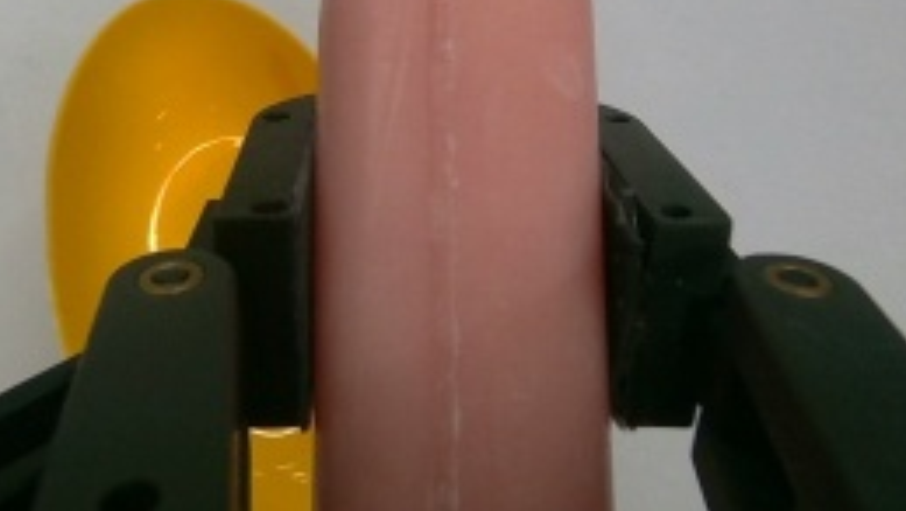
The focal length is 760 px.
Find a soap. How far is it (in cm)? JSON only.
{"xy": [459, 362], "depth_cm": 7.3}
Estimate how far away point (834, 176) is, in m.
0.228
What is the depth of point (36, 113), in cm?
22.0
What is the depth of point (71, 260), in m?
0.161
